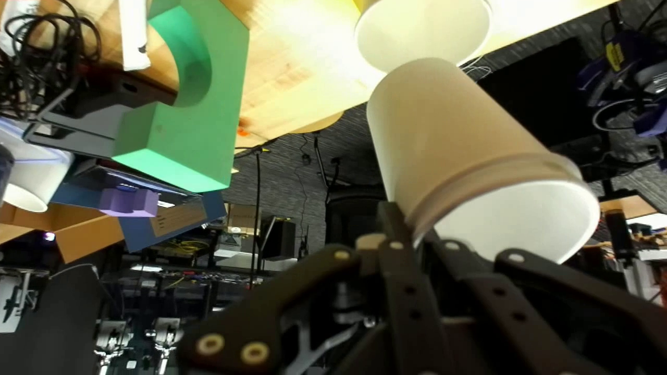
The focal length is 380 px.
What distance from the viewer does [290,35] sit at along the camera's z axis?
0.35m

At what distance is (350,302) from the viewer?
0.395ft

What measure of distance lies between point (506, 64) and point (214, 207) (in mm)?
1826

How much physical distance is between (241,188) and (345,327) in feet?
12.85

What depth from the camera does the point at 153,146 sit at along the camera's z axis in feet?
0.77

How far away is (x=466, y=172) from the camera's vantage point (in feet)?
0.43

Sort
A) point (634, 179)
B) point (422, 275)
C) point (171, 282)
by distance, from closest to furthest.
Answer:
point (422, 275)
point (634, 179)
point (171, 282)

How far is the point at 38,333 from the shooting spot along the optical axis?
384.0cm

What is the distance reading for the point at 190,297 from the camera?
15.623 ft

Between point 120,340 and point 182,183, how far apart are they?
4.96 meters

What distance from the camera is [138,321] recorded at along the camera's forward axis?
177.43 inches

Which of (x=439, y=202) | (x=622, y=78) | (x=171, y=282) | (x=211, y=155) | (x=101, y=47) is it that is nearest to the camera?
(x=439, y=202)

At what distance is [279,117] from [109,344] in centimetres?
482.6

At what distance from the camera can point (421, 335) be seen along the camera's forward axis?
79mm

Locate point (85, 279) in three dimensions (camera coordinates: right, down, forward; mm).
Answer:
(-2778, 1034, 4270)

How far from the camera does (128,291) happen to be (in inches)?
176.24

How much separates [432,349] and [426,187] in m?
0.07

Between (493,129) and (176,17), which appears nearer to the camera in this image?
(493,129)

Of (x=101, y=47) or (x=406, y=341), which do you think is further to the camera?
(x=101, y=47)

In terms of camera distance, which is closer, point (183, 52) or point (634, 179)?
point (183, 52)

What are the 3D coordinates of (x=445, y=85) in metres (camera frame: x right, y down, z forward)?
(0.051, -0.047, 0.176)

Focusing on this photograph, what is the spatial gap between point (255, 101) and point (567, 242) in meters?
0.38

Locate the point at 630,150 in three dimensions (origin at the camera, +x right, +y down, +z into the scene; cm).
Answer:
(225.3, -27.9, 290.5)
